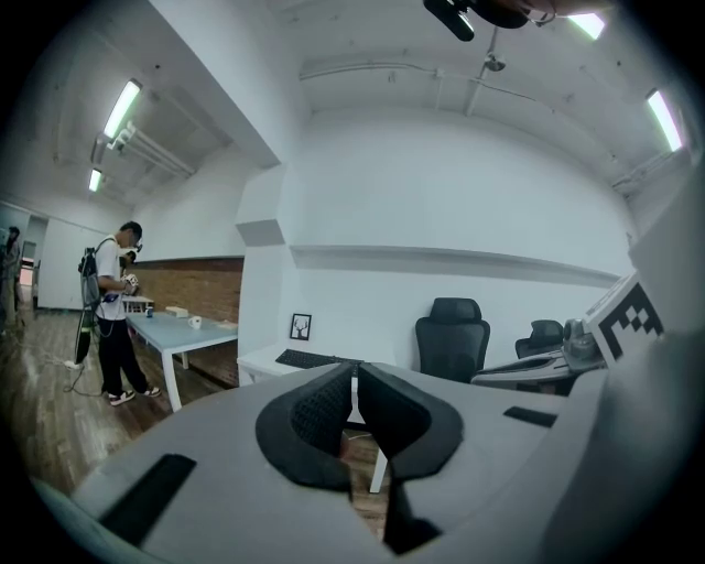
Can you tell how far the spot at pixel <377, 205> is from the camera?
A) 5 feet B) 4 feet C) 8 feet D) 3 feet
B) 4 feet
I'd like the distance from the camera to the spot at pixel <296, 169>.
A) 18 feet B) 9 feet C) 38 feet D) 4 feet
D) 4 feet
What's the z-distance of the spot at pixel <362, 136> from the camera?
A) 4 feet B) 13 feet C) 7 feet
A) 4 feet
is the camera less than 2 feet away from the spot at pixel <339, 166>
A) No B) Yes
A) No
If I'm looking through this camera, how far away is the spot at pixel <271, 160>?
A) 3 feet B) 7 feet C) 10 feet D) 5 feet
A) 3 feet
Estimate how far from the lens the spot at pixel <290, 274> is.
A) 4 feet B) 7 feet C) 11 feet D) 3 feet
A) 4 feet
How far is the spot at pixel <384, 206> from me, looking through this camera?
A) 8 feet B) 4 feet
B) 4 feet
